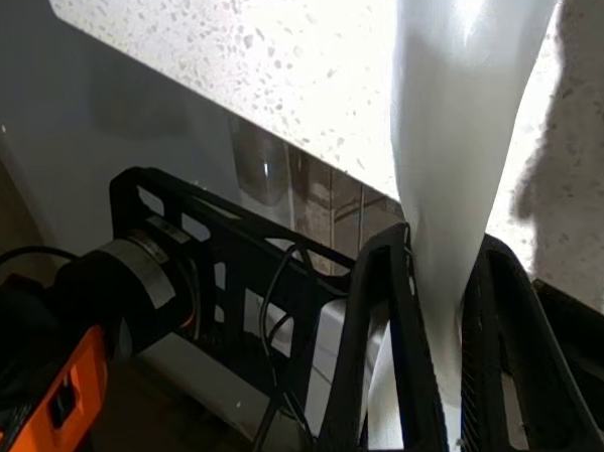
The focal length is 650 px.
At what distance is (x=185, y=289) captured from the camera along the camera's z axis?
0.53 meters

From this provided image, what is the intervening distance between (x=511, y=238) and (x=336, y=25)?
99mm

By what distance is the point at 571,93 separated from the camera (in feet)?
0.61

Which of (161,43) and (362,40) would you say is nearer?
(362,40)

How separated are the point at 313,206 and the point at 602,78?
0.63 m

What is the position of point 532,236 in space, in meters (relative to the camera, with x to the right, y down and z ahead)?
(0.084, 0.003, 0.228)

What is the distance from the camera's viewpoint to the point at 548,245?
22.6 cm

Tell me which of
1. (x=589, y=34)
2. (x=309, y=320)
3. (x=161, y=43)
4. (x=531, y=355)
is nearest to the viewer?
(x=531, y=355)

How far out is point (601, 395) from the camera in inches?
15.45

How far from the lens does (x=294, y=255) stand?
18.76 inches

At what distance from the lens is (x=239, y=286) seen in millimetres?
521

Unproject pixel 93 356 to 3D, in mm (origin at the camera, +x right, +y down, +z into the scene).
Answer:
(-147, 94, 481)

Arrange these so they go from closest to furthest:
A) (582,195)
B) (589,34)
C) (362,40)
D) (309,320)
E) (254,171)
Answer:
1. (589,34)
2. (582,195)
3. (362,40)
4. (309,320)
5. (254,171)

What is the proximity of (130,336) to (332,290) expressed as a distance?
16.4 centimetres

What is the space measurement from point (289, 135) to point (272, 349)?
27.6 centimetres

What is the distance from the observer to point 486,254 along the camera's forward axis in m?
0.12

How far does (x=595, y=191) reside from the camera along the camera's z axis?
0.652 ft

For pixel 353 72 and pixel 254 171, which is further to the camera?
pixel 254 171

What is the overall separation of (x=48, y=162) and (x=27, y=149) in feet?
0.17

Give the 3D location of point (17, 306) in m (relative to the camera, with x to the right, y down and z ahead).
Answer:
(-0.190, 0.055, 0.464)

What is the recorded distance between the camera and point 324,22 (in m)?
0.24

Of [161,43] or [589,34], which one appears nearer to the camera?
[589,34]

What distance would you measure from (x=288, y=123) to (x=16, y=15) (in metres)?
1.00
